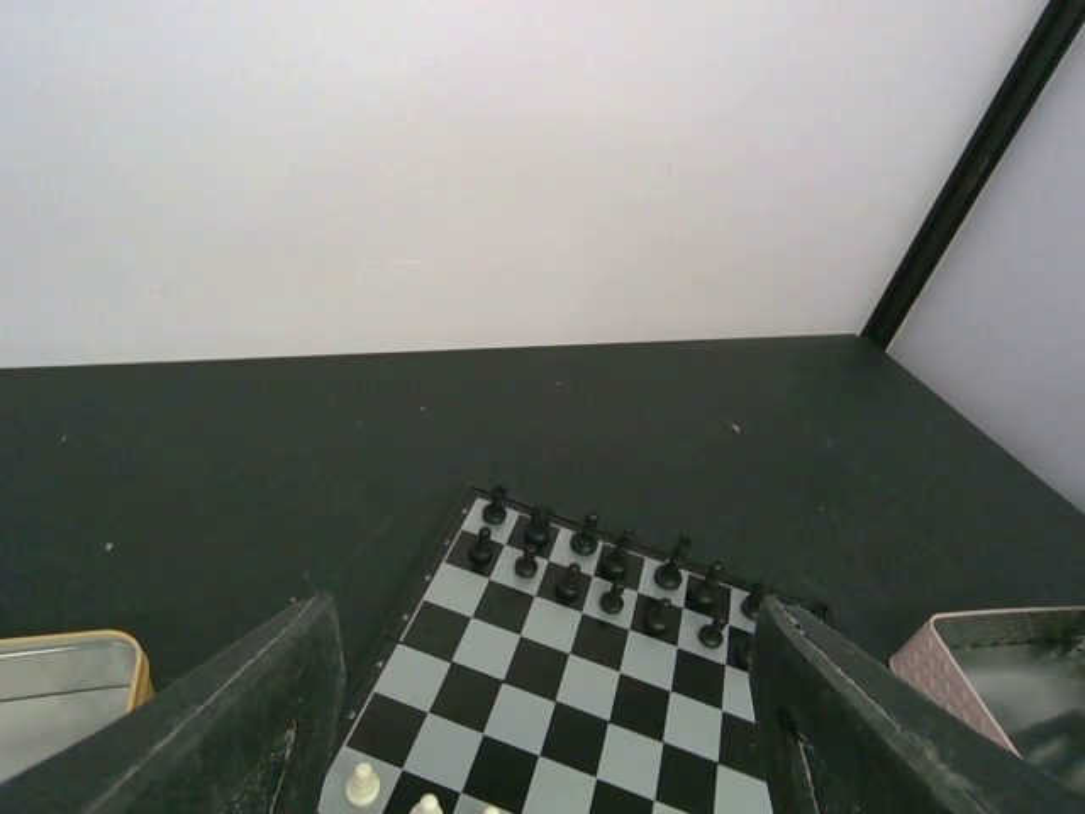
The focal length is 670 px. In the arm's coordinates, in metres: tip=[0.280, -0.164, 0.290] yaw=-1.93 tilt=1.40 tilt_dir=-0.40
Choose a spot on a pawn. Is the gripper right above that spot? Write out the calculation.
Pawn: at (526, 567)
Spot straight below the gripper: below the picture
Error right in the picture ≈ 0.038 m
Error up in the picture ≈ 0.235 m
Picture right, in the arm's axes = (cos(yaw), sin(yaw)) = (cos(-1.93), sin(-1.93)) = (-0.352, -0.936)
Picture up, in the arm's axes = (-sin(yaw), cos(yaw)) = (0.936, -0.352)
Move = error right × picture right + error up × picture up = 0.038 × (-0.352, -0.936) + 0.235 × (0.936, -0.352) = (0.207, -0.118) m
Goal = tip + move = (0.280, -0.164) + (0.207, -0.118) = (0.487, -0.282) m
Length of the move = √(0.207² + (-0.118)²) = 0.238 m
Lined up (within 0.02 m)? 0.238 ≥ 0.02, so no
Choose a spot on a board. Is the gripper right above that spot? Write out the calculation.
Board: at (521, 702)
Spot straight below the gripper: below the picture
Error right in the picture ≈ 0.040 m
Error up in the picture ≈ 0.144 m
Picture right, in the arm's axes = (cos(yaw), sin(yaw)) = (cos(-1.93), sin(-1.93)) = (-0.352, -0.936)
Picture up, in the arm's axes = (-sin(yaw), cos(yaw)) = (0.936, -0.352)
Move = error right × picture right + error up × picture up = 0.040 × (-0.352, -0.936) + 0.144 × (0.936, -0.352) = (0.121, -0.088) m
Goal = tip + move = (0.280, -0.164) + (0.121, -0.088) = (0.401, -0.252) m
Length of the move = √(0.121² + (-0.088)²) = 0.150 m
Lined up (within 0.02 m)? 0.150 ≥ 0.02, so no
